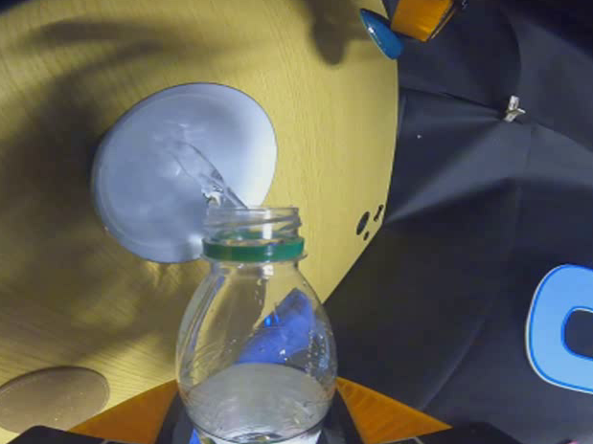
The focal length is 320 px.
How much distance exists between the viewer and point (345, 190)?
400mm

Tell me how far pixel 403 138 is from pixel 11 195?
0.644 m

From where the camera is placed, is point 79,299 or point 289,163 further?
point 289,163

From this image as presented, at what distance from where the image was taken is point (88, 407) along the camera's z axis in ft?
0.438

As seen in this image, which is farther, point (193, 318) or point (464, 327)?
point (464, 327)

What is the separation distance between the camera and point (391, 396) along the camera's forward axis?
1.197ft

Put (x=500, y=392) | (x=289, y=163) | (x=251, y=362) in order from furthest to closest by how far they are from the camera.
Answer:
(x=500, y=392), (x=289, y=163), (x=251, y=362)

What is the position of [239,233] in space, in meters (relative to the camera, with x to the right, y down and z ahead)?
(-0.017, 0.004, 0.091)

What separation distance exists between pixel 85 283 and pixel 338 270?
45.0 centimetres

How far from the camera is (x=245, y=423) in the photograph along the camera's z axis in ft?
0.264

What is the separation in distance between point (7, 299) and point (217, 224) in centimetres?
11.2

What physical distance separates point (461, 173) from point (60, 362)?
672 millimetres

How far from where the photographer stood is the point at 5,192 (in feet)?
0.257

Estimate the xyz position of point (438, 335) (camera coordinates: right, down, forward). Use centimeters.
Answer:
(24.6, 20.3, 43.8)

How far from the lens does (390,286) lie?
527mm

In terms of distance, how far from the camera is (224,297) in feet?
0.297

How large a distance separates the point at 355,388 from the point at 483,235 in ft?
1.520

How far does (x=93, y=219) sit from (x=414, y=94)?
597 mm

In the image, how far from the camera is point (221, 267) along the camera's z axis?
94mm

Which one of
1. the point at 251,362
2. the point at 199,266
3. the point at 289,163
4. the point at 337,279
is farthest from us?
the point at 337,279

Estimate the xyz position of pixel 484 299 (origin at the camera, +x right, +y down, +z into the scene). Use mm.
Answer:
(318, 127, 420)

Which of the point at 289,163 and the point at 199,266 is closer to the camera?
the point at 199,266

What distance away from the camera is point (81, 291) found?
0.126m
